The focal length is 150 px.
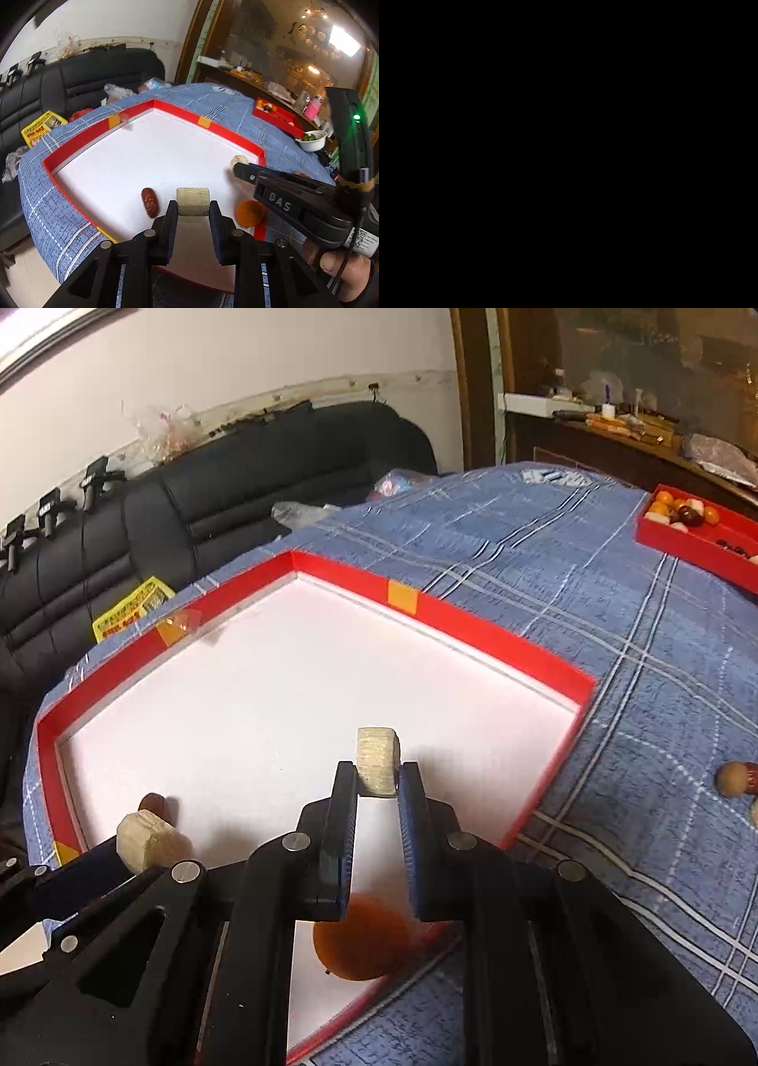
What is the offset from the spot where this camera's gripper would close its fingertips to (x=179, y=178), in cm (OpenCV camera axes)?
(-1.4, -2.1, 5.8)

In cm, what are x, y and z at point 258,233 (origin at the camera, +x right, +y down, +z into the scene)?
(8.0, 7.7, 14.4)

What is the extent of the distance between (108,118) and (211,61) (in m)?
1.061

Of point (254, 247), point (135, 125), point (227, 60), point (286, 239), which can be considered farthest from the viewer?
point (227, 60)

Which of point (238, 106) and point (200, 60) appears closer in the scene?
point (238, 106)

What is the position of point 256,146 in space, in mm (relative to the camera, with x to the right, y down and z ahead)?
(134, -43, 272)

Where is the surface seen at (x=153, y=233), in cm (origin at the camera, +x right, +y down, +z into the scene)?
(-2.1, 3.8, 7.7)

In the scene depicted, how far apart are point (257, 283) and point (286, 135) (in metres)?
0.595

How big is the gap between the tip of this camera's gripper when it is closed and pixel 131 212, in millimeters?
63

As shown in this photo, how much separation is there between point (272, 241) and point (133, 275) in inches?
7.33

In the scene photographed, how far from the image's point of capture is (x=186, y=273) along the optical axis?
0.111 meters

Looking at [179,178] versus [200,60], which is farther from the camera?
[200,60]

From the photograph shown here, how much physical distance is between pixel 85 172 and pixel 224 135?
0.832 ft

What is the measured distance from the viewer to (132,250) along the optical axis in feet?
0.207

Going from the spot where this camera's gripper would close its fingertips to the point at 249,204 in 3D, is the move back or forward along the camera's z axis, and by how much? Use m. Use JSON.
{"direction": "forward", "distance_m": 0.026}

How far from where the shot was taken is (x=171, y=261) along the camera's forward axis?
116 mm

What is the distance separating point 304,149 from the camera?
0.443 m

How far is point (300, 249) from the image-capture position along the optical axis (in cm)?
15.4

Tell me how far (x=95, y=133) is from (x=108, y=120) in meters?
0.032

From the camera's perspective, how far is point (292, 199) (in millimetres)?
68

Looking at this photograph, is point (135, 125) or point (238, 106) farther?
point (238, 106)

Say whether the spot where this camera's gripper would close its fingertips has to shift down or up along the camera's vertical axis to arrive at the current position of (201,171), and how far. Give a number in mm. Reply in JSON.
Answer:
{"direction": "up", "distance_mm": 30}

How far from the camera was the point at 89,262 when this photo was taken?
0.049m

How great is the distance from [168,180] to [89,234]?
0.375 feet

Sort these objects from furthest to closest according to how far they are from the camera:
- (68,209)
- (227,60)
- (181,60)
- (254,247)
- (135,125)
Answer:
(181,60), (227,60), (135,125), (68,209), (254,247)

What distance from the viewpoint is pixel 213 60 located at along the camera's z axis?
2.876 feet

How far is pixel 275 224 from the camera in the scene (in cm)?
18.2
